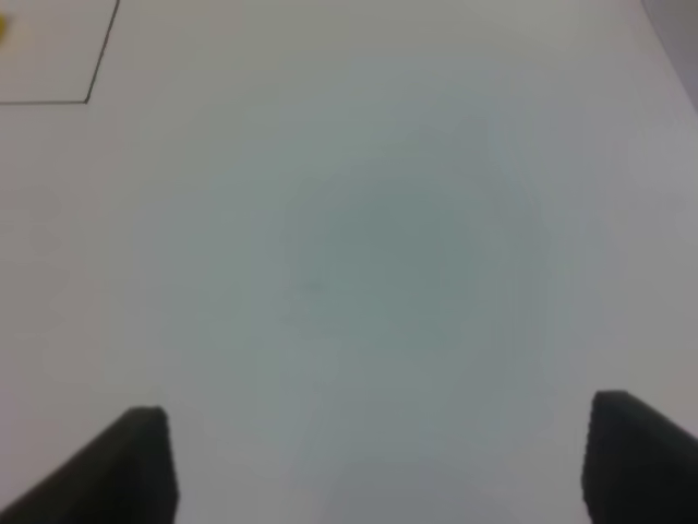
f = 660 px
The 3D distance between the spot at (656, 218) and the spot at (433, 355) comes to 19.8 cm.
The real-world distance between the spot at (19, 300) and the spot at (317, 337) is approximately 18.0 cm.
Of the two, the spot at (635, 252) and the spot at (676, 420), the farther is the spot at (635, 252).
